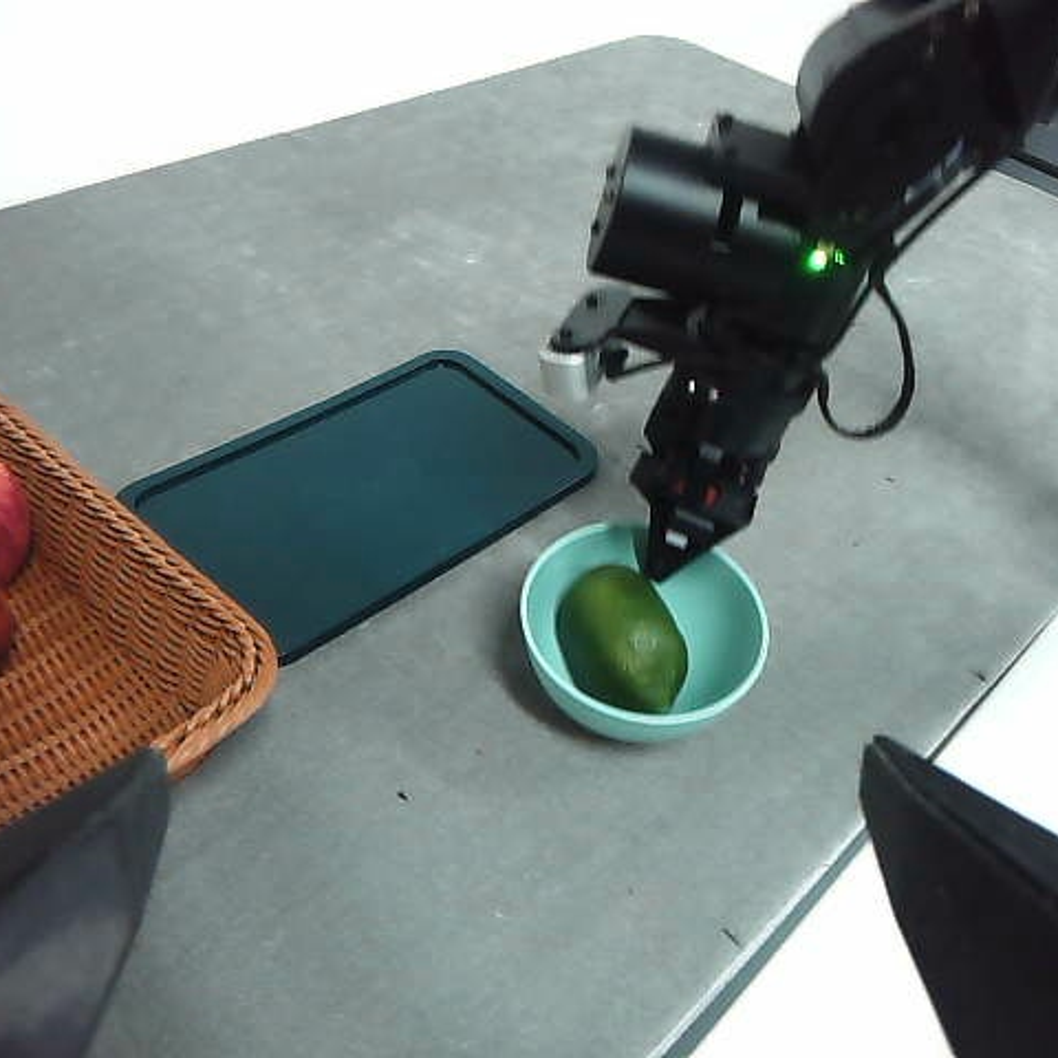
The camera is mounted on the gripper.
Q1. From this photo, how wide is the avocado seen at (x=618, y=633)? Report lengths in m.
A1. 0.057

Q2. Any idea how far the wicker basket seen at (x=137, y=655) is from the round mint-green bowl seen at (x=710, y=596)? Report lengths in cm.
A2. 29.0

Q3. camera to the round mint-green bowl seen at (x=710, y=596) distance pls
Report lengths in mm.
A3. 519

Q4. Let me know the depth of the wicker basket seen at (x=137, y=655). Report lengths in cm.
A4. 49.5

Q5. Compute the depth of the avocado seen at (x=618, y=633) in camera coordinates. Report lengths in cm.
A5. 48.8

